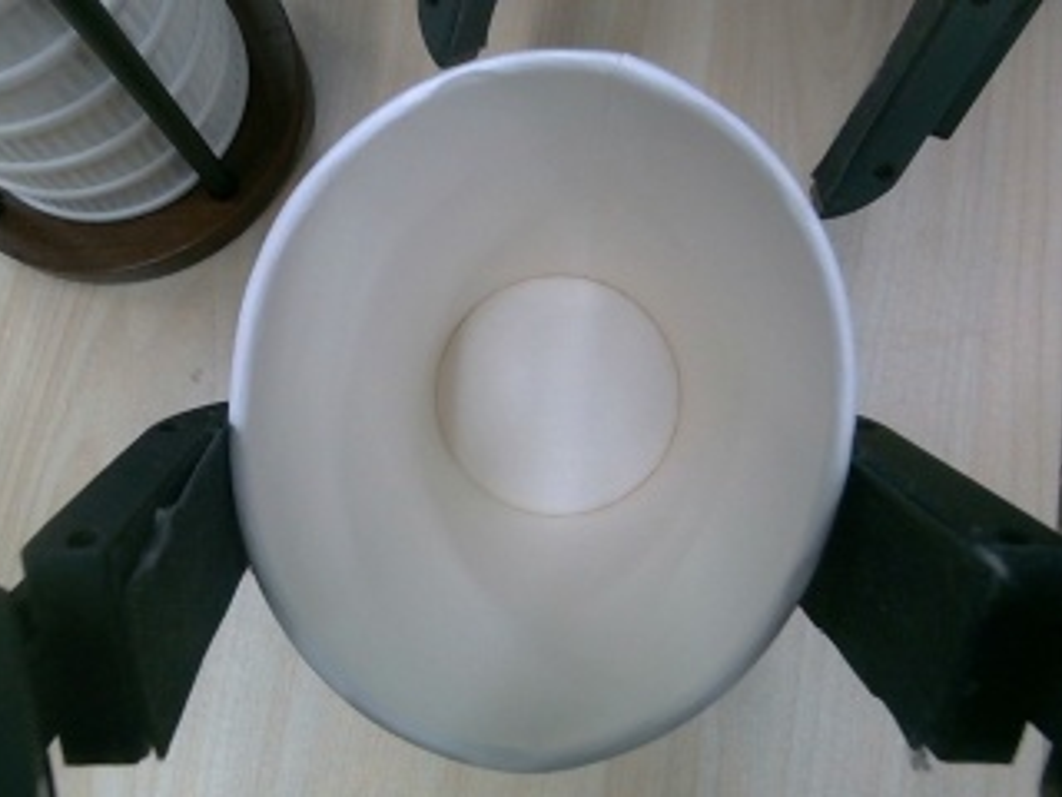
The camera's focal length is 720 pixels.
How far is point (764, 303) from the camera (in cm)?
8.7
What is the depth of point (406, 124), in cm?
8.1
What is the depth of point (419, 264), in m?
0.10
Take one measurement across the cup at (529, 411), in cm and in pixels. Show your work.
Physical size: about 6.9 cm
Edges: (230, 411), (851, 411)
Size in pixels = 851 - 230 = 621 px
